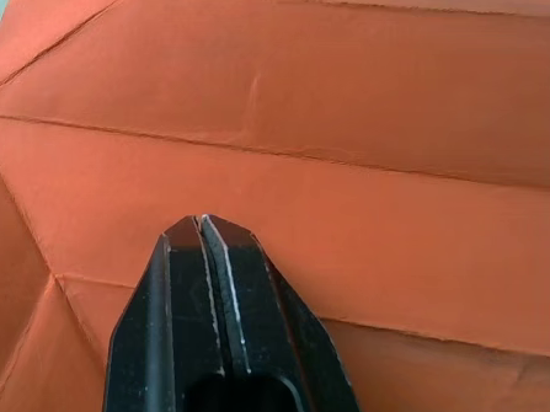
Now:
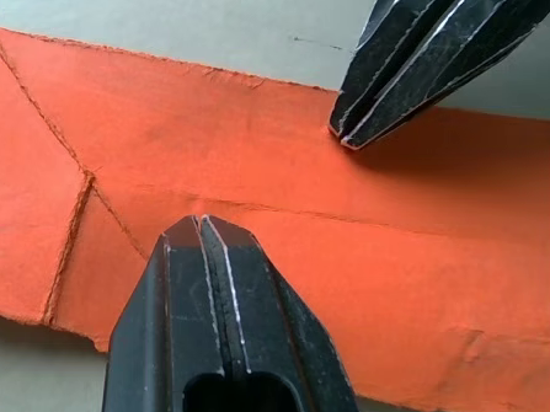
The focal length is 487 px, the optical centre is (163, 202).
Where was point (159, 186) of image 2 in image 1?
hidden
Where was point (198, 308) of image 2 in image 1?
on the gripper
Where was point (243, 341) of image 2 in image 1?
on the gripper
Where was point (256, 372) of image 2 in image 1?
on the gripper
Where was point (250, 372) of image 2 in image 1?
on the gripper
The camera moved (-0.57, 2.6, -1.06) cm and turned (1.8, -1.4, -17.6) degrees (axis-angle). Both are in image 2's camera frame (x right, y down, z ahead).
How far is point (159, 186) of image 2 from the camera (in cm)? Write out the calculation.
Same point in image 1: hidden, so can't triangulate
Depth ≈ 10.9 cm
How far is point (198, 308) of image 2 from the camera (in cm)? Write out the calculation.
Same point in image 1: it moves with the camera, so can't triangulate
Depth ≈ 6.4 cm
